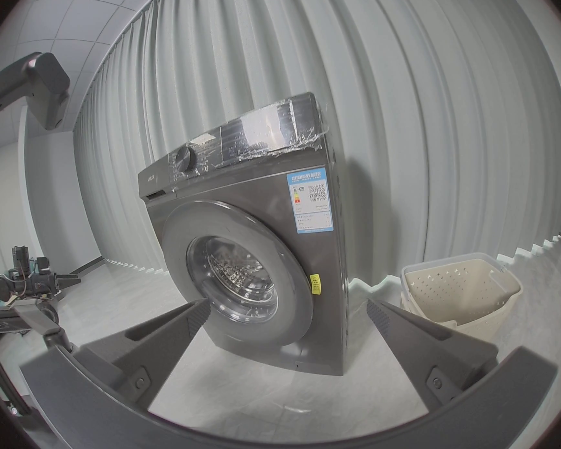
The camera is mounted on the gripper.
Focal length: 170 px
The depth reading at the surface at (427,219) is 0.675 meters.
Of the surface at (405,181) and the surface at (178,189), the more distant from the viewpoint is the surface at (405,181).
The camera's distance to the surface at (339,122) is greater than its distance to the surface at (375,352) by 0.172 meters.
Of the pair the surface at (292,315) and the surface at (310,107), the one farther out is the surface at (292,315).
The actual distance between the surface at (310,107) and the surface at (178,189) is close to 0.360 meters.
